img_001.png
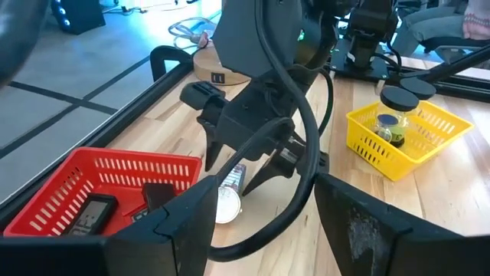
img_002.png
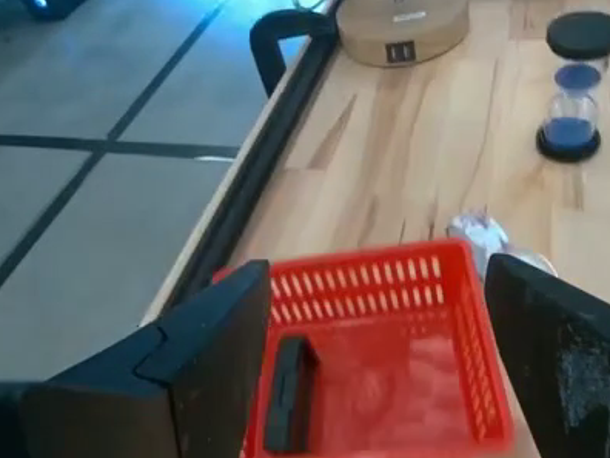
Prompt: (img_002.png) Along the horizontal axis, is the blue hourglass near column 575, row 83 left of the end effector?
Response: No.

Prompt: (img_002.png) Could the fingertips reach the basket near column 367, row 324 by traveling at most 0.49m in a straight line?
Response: Yes.

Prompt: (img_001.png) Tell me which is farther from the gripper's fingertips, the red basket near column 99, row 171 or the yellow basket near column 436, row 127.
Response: yellow basket

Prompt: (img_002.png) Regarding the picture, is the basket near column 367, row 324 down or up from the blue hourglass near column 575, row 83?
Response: down

